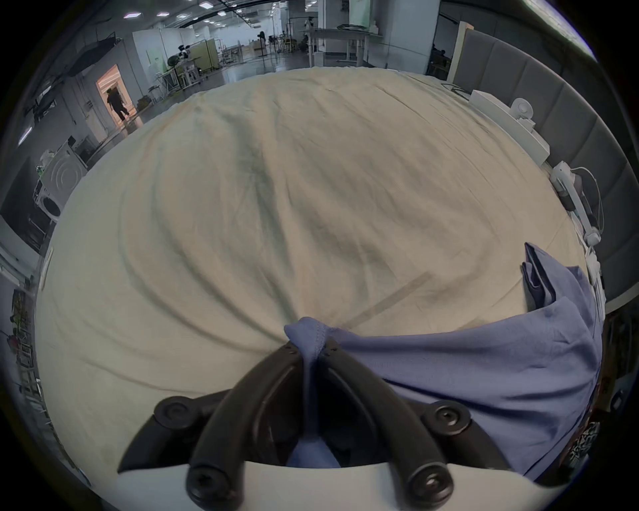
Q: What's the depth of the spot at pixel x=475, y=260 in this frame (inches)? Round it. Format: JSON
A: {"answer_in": 5}
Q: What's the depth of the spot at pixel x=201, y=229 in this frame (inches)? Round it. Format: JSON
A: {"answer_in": 5}
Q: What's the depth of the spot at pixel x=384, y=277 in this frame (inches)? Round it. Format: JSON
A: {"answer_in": 5}
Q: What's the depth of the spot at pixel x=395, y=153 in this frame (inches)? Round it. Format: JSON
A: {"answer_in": 7}
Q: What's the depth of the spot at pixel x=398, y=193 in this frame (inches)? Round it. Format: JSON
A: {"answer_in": 6}
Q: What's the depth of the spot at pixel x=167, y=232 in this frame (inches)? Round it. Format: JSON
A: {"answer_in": 5}
